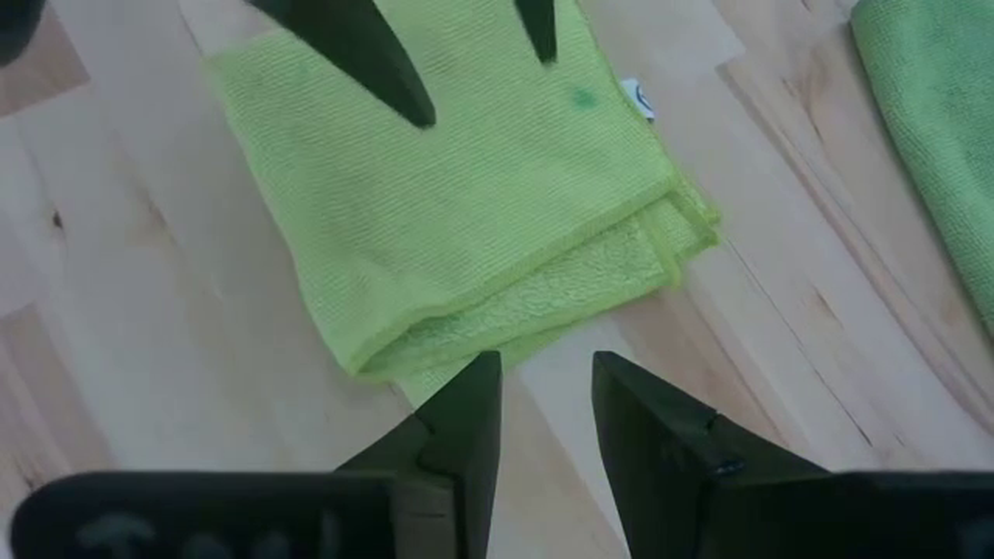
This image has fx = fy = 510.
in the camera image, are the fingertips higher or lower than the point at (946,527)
higher

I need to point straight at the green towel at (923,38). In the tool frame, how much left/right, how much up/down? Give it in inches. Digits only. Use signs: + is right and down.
(+7.3, -3.2)

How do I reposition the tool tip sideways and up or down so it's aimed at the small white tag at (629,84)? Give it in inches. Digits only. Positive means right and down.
(+1.8, -2.4)

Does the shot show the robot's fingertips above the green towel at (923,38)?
no

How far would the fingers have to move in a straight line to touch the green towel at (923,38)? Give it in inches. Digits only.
10.2

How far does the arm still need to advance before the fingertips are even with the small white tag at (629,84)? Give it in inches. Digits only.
5.7

